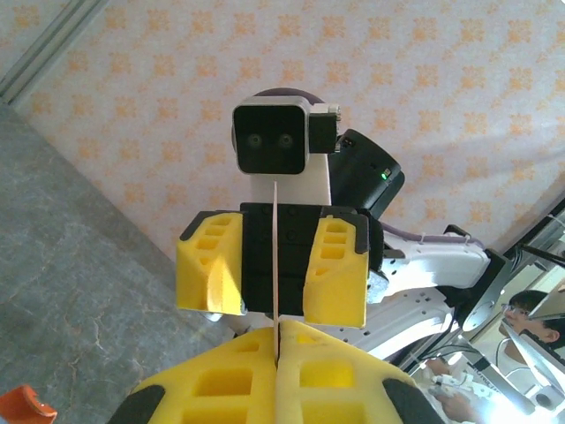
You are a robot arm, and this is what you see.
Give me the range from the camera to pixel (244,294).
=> I'd estimate 20.5 cm.
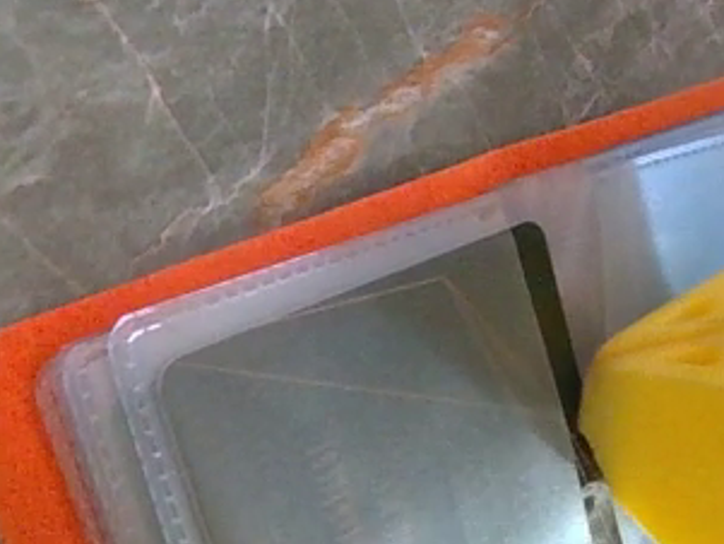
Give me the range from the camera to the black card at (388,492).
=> I'd estimate 10.4 cm.
